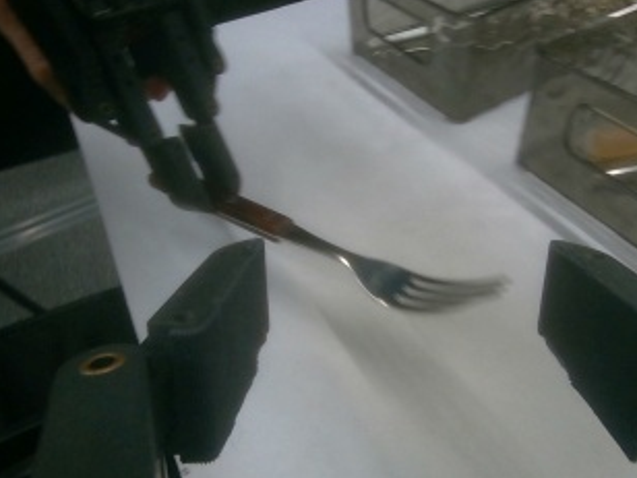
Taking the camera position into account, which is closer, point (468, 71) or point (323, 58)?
point (468, 71)

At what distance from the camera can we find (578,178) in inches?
9.43

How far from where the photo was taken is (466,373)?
196 millimetres

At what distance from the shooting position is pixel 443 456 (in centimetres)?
17.5

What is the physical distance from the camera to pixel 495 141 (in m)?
0.30

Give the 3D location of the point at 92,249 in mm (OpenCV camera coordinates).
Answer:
(-570, 26, 1202)

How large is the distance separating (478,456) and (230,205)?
16.3 centimetres

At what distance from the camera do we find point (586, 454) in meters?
0.17

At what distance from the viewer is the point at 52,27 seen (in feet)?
0.59

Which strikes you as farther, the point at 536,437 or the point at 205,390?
the point at 536,437

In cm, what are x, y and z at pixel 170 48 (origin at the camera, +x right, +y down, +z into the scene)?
(-6.8, -8.8, 21.5)

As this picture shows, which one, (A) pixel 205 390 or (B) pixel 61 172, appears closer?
(A) pixel 205 390

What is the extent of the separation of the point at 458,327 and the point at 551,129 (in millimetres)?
127

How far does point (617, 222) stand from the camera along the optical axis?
22.8 cm

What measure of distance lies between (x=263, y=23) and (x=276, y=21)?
0.01m

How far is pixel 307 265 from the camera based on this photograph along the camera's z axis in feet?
0.81

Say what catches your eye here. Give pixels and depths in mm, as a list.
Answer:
- fork [381, 276]: 190 mm

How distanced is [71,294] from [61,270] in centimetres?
9.3
